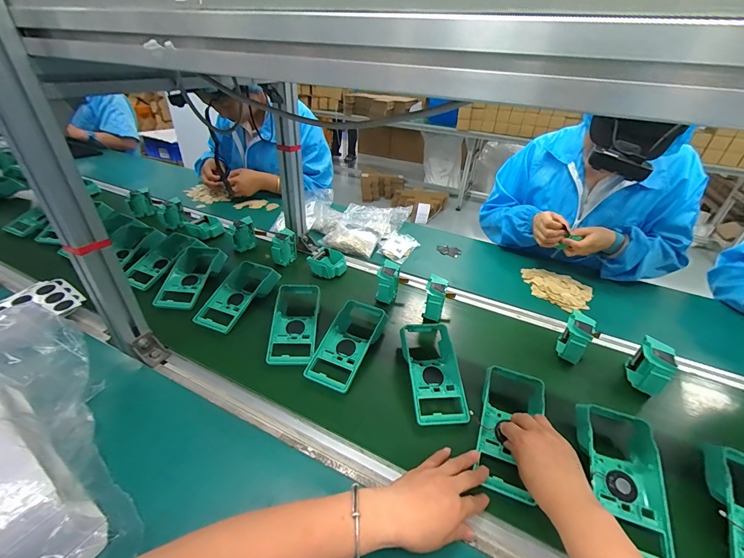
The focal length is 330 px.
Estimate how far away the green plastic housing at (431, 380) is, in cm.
55.2
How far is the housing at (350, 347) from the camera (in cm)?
59.9
